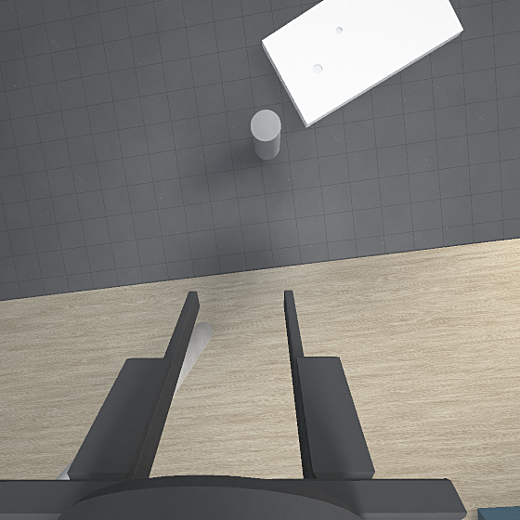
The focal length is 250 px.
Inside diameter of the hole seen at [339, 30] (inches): 0.3
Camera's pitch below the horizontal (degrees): 84
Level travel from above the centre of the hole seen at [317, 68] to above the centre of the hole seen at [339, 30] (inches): 1.8
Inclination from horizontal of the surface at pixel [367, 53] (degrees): 0
